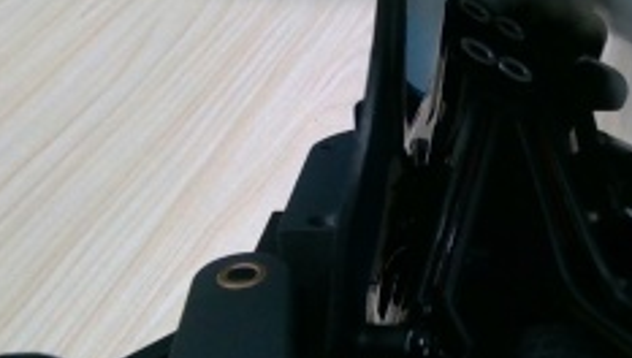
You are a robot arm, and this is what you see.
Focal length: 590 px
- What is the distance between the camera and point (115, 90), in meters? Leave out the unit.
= 0.305
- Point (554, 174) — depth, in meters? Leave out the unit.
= 0.070
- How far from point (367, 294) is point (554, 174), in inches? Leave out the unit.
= 1.1
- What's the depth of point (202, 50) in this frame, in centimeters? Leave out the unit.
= 31.2
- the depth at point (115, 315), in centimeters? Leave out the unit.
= 22.8
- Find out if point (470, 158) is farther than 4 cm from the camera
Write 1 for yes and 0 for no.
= 1
